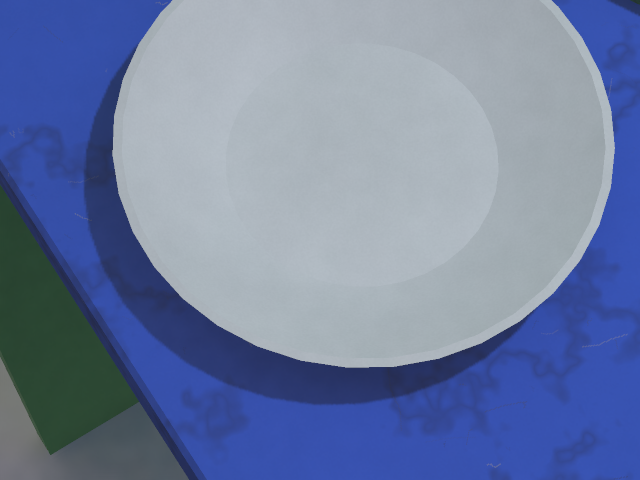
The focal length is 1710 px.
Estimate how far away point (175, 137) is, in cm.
56.7
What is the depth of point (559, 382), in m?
0.55
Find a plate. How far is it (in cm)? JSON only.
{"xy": [363, 168], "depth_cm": 57.2}
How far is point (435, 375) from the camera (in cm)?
54.6
